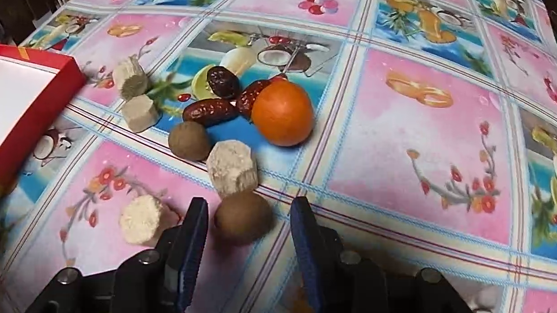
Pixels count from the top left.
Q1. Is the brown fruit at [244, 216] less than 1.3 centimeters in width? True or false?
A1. false

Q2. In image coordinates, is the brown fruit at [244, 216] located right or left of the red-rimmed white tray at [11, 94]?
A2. right

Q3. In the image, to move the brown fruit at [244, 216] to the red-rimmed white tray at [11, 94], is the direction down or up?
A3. up

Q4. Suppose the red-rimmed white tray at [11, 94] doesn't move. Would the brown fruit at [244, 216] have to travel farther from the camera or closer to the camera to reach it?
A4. farther

